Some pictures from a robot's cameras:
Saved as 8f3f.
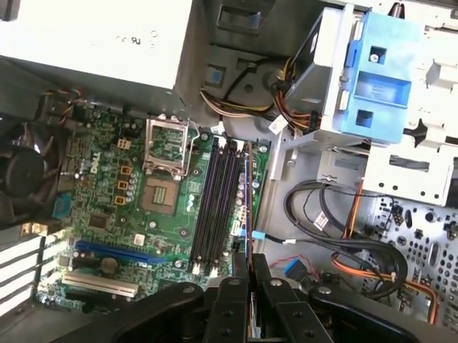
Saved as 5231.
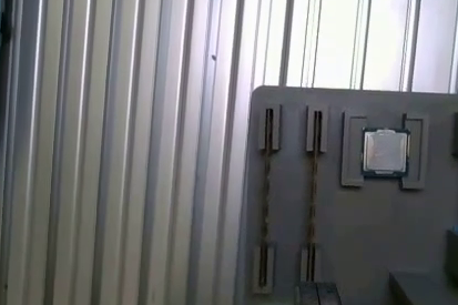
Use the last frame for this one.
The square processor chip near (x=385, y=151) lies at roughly three hundred thirty-three millimetres from the camera.
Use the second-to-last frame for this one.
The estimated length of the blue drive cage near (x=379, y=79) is eighty-two millimetres.
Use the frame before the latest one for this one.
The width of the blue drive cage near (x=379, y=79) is forty-three millimetres.
